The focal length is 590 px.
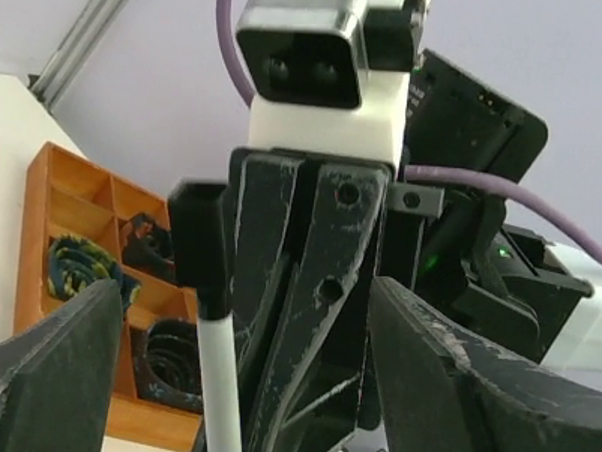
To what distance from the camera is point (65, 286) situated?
50.2cm

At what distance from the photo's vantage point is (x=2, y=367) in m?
0.09

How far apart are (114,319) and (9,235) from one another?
0.51 m

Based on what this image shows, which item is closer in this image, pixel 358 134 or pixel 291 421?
pixel 291 421

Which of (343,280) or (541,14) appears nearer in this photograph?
(343,280)

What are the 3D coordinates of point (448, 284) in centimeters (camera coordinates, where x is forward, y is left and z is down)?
(28.7, -7.0, 2.8)

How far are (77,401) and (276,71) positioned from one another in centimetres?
13.5

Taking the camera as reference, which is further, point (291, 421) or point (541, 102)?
point (541, 102)

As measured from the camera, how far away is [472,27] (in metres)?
0.69

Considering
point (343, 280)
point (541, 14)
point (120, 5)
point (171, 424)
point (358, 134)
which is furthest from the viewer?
point (120, 5)

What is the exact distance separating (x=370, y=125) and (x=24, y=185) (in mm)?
566

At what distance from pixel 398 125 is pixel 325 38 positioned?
49 mm

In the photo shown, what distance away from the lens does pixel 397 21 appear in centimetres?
19.0

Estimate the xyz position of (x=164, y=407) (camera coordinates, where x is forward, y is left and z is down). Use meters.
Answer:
(0.498, 0.118, 0.156)

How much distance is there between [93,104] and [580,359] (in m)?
0.77

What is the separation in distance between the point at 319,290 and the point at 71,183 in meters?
0.58

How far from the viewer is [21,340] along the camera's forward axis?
0.10 meters

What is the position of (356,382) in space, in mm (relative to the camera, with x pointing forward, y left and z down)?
(215, -20, 56)

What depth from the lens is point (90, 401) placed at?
117mm

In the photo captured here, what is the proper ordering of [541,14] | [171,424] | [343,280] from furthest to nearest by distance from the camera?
1. [541,14]
2. [171,424]
3. [343,280]

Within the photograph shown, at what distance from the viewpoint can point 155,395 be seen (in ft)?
1.61

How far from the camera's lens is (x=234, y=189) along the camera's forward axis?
0.21 metres

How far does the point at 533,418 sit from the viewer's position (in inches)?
2.69
